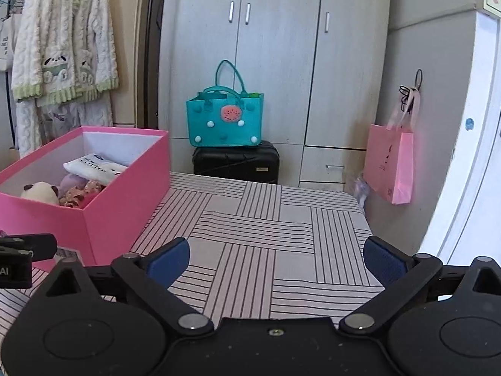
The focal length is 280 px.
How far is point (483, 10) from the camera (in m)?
0.491
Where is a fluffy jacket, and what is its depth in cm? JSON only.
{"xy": [64, 59], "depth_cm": 77.7}
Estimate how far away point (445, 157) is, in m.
0.715
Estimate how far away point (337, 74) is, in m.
1.169
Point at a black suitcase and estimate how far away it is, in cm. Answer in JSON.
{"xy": [257, 162], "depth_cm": 107.3}
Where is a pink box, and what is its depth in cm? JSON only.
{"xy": [104, 231], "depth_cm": 25.3}
